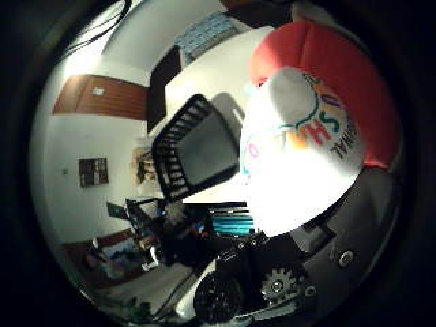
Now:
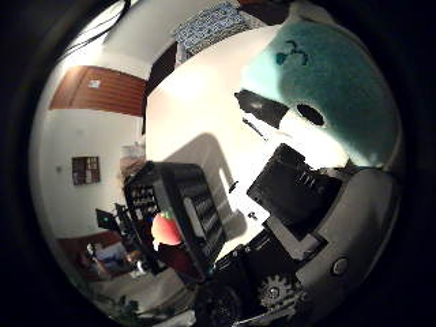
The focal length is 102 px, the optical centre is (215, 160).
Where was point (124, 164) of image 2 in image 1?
[137, 153]
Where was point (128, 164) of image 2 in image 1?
[141, 153]
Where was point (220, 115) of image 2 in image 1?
[229, 81]
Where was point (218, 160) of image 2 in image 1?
[232, 104]
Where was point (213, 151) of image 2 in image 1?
[227, 101]
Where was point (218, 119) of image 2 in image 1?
[228, 83]
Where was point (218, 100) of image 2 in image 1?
[227, 74]
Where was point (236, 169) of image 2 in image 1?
[244, 105]
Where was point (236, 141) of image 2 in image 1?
[241, 91]
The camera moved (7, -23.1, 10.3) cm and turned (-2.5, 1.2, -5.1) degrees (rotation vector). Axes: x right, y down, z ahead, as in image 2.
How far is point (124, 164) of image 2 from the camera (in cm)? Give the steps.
Match in image 1: (137, 153)
Lens distortion: too large to triangulate
Depth by eye ≈ 81.2 cm
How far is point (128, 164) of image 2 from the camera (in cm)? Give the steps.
Match in image 1: (141, 153)
Lens distortion: too large to triangulate
Depth by eye ≈ 82.9 cm
